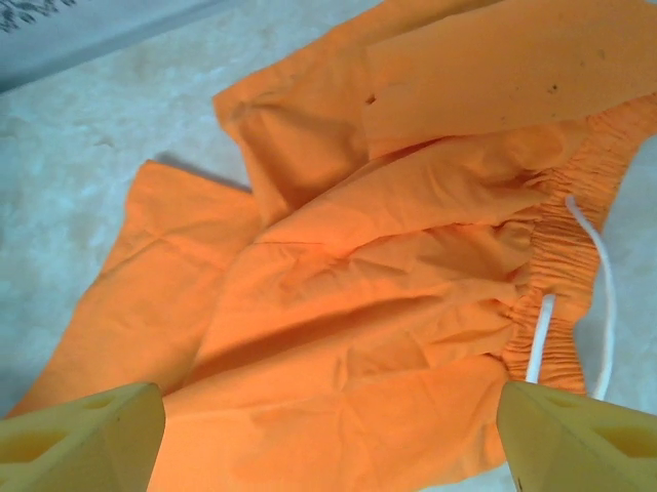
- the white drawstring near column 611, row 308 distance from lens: 10.0 in
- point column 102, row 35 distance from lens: 18.6 in
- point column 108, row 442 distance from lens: 2.8 in
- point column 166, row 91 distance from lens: 16.4 in
